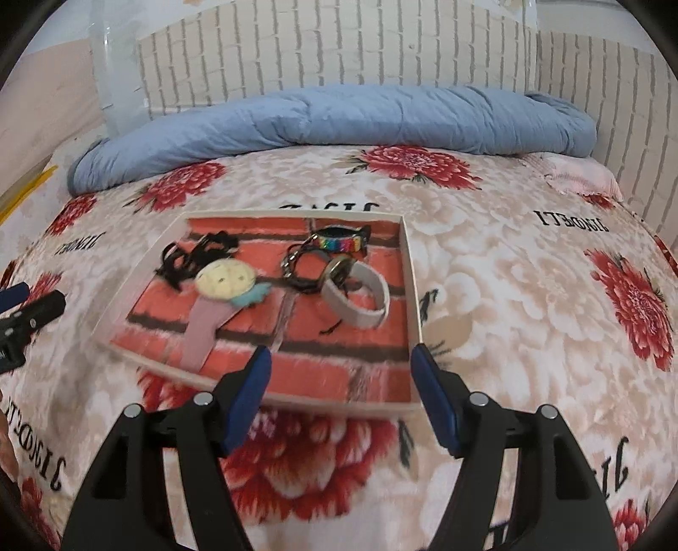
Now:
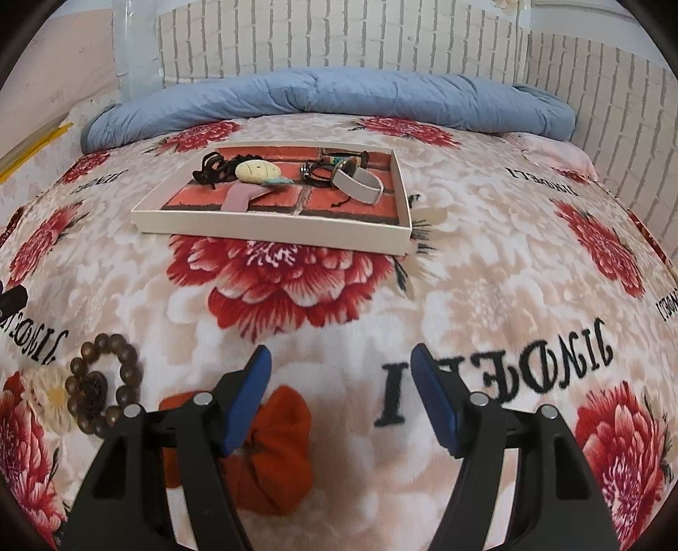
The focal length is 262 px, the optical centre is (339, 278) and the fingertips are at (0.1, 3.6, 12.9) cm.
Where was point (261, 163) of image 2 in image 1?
[225, 271]
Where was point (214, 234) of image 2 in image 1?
[180, 382]
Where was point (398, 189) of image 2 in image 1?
[409, 288]
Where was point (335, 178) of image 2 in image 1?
[324, 291]
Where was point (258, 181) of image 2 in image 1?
[224, 299]
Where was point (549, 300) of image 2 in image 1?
[578, 433]
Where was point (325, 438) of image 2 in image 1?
out of view
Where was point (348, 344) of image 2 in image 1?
[336, 545]
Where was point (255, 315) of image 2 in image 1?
[237, 500]
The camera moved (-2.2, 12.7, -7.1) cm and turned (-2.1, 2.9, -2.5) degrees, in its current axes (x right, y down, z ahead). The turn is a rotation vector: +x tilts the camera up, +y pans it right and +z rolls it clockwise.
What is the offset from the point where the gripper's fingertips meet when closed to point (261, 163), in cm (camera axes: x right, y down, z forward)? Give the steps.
Same point in image 1: (225, 271)
Lens distortion: too large to triangulate
Depth by eye ≈ 30.0 cm
Right of the camera ≈ -10.0 cm
Down from the camera ≈ -14.6 cm
From the fingertips = (right, down, depth) - fingertips = (-10.0, -14.6, 30.0) - (0.1, 3.6, 12.9) = (-10.1, -18.2, 17.1) cm
Between the fingers? no
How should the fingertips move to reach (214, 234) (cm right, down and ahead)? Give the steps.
Same point in image 1: (180, 382)
Lens distortion: too large to triangulate
Depth by eye ≈ 25.5 cm
Right of the camera ≈ -13.5 cm
Down from the camera ≈ -4.7 cm
From the fingertips = (right, down, depth) - fingertips = (-13.5, -4.7, 25.5) - (0.1, 3.6, 12.9) = (-13.6, -8.3, 12.6) cm
Between the fingers? no
